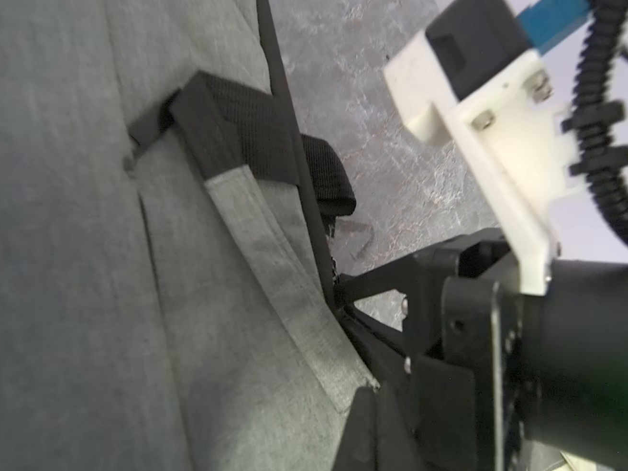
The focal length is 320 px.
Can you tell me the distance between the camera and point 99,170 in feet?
0.33

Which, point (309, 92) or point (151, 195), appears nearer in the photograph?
point (151, 195)

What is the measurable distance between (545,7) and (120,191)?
0.432 ft

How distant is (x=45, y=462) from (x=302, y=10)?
24.3 cm

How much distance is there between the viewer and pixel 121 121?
107 mm

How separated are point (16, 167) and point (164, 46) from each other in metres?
0.06

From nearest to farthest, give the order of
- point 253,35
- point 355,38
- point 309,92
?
point 253,35, point 309,92, point 355,38

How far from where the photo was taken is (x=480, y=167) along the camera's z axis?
9.0 centimetres

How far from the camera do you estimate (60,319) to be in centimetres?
8.9

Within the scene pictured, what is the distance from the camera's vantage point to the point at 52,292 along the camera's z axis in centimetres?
8.9

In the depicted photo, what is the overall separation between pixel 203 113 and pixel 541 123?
11.2 cm

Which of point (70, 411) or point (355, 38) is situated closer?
point (70, 411)

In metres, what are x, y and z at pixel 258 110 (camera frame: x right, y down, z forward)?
(-0.022, -0.050, 0.140)

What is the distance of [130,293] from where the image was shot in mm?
100

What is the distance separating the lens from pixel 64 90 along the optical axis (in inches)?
3.88

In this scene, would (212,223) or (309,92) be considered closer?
(212,223)

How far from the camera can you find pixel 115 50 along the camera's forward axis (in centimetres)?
11.0

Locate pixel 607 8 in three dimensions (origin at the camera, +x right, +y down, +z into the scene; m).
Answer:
(0.075, -0.054, 0.069)

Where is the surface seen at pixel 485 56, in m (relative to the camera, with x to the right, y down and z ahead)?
(0.051, -0.050, 0.087)

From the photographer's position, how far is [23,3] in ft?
0.32

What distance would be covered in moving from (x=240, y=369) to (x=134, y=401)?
3.6 cm

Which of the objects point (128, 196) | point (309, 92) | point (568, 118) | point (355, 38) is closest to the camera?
point (568, 118)
